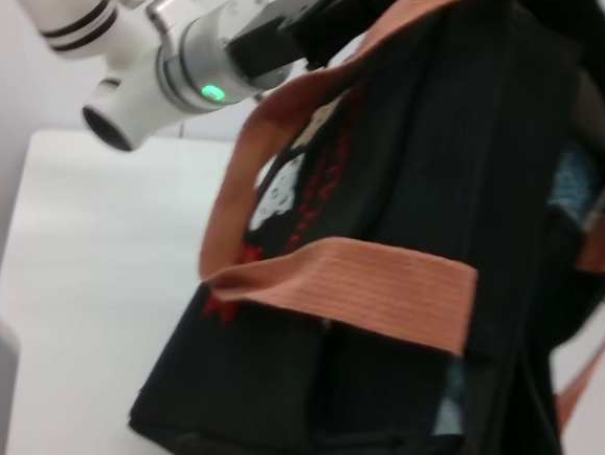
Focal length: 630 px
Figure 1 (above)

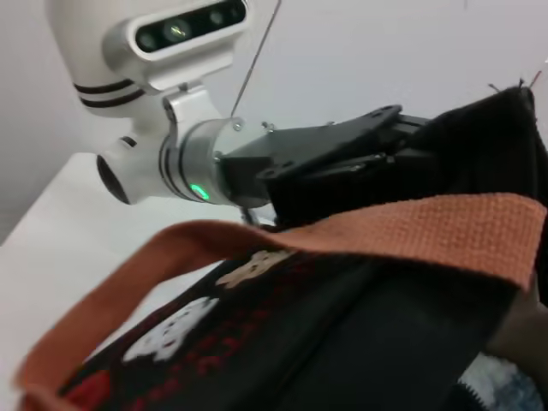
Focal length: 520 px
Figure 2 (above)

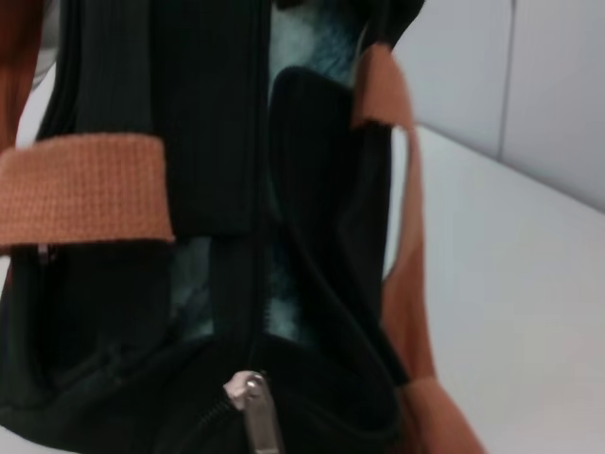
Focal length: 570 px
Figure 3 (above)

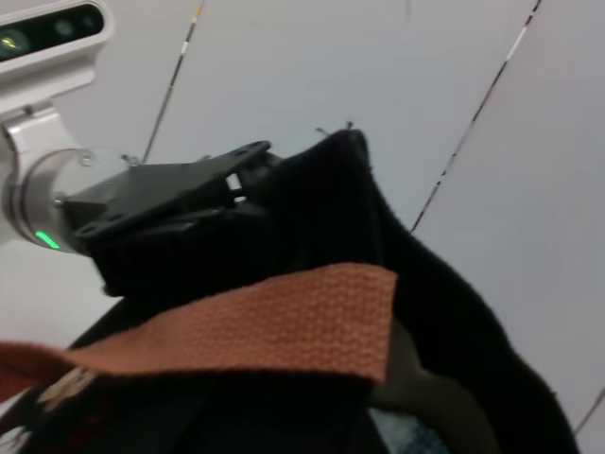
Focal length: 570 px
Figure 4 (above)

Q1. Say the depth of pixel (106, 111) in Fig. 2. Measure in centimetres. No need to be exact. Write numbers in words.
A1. Thirty-eight centimetres.

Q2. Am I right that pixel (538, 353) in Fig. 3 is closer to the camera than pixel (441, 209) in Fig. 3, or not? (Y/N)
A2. Y.

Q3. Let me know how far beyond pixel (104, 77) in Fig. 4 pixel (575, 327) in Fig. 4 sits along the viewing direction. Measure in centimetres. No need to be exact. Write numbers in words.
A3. Twenty centimetres.

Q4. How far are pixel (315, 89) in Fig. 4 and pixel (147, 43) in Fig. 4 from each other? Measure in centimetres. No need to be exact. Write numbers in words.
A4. Twenty-one centimetres.

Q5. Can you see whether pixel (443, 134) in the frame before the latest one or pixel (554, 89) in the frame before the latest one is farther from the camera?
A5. Pixel (443, 134) in the frame before the latest one.

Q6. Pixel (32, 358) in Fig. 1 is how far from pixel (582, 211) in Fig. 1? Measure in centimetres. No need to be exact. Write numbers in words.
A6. Thirty-nine centimetres.

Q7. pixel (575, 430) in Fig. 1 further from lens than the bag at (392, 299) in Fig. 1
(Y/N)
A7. Y.

